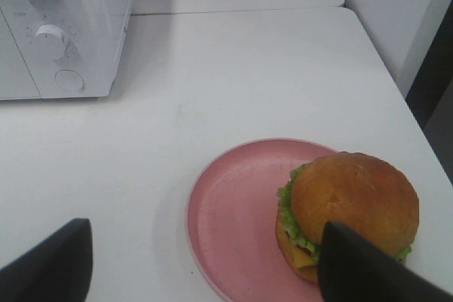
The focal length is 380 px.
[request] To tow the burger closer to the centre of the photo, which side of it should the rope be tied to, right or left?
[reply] left
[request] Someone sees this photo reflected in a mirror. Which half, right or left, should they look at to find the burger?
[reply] left
